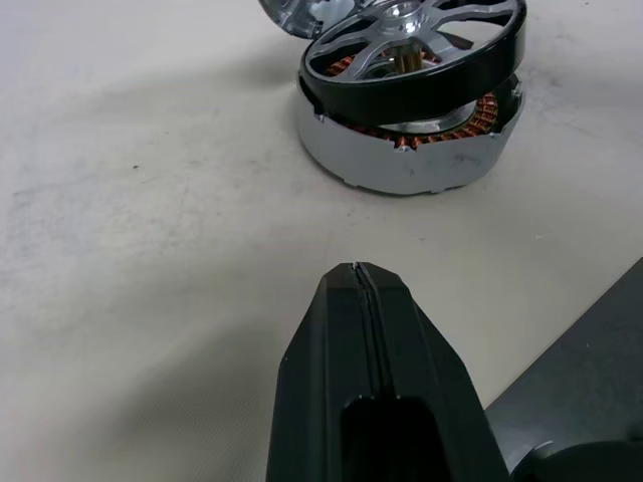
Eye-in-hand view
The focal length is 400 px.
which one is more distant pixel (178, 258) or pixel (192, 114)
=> Pixel (192, 114).
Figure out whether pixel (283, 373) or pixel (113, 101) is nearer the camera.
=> Pixel (283, 373).
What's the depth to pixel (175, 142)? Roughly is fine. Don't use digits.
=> Eighteen centimetres.
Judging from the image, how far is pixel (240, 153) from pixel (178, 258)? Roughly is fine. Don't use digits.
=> Six centimetres.
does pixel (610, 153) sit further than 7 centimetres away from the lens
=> Yes.
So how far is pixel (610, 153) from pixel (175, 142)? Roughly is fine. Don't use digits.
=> Twenty centimetres.
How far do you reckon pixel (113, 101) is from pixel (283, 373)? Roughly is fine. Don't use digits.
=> Nineteen centimetres.
